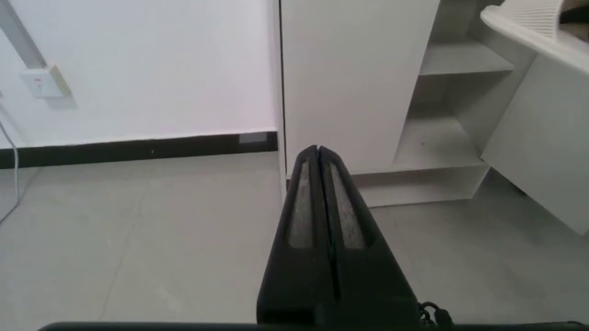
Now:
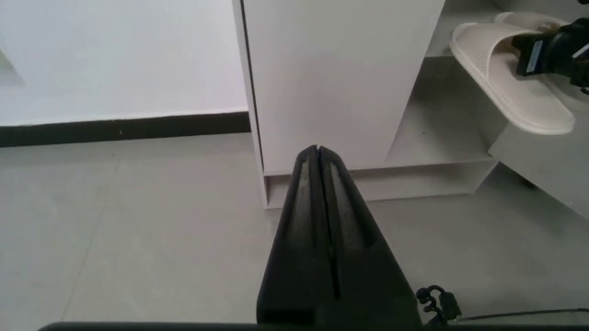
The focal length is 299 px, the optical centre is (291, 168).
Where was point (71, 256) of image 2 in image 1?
[110, 257]
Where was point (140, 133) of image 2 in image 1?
[170, 152]
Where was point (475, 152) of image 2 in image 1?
[469, 157]
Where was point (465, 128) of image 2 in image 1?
[458, 138]
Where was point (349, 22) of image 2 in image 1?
[361, 45]
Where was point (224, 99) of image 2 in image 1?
[246, 121]
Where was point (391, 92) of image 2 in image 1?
[395, 102]
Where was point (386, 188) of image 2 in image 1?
[392, 195]
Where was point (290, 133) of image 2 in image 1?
[312, 139]
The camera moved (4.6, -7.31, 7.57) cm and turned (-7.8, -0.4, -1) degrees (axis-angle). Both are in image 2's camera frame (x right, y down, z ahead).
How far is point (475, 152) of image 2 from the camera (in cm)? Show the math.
Same point in image 1: (469, 157)
Lens distortion: small
Corrected for the turn = (469, 157) rotated by (7.8, 0.4, 1) degrees = (475, 119)
Parallax in y = 119 − 152 = -33 px
Pixels from centre = 119 − 168 = -49 px
Depth = (focal length × move down − pixels from centre × move ahead) / parallax = (299 × (-7.31) − (-49) × 7.57) / (-33) = (-2185.69 − (-370.93)) / (-33) = -1814.76 / (-33) = 55.0 cm
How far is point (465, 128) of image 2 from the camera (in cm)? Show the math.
Same point in image 1: (458, 138)
Lens distortion: small
Corrected for the turn = (458, 138) rotated by (7.8, 0.4, 1) degrees = (465, 99)
Parallax in y = 99 − 128 = -29 px
Pixels from centre = 99 − 168 = -69 px
Depth = (focal length × move down − pixels from centre × move ahead) / parallax = (299 × (-7.31) − (-69) × 7.57) / (-29) = (-2185.69 − (-522.33)) / (-29) = -1663.36 / (-29) = 57.4 cm
